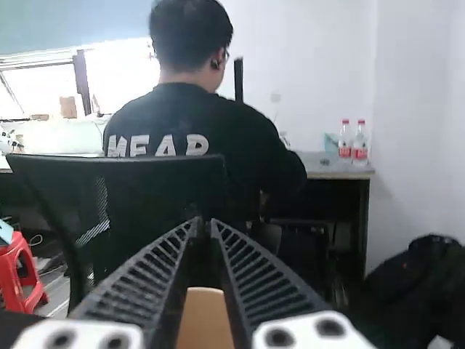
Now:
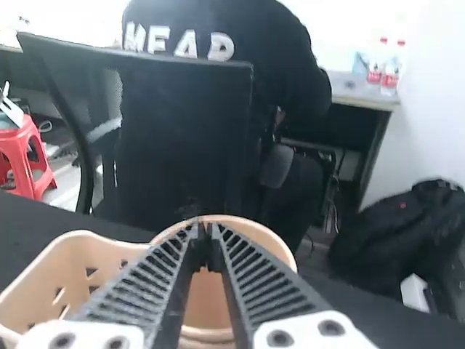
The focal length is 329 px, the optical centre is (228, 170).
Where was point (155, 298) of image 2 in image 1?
on the gripper
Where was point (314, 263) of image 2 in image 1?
hidden
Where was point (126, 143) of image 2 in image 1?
[113, 243]
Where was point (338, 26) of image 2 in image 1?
[302, 112]
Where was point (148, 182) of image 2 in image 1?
hidden
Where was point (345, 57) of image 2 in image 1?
[314, 137]
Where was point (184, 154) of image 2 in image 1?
hidden
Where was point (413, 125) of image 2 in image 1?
[391, 188]
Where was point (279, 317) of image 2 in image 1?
on the gripper
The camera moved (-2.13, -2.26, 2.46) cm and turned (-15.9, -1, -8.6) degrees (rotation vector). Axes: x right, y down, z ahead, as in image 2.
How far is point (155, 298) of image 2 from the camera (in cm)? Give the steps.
Match in image 1: it moves with the camera, so can't triangulate
Depth ≈ 8.9 cm
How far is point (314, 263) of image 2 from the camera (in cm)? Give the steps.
Match in image 1: hidden, so can't triangulate
Depth ≈ 125.2 cm
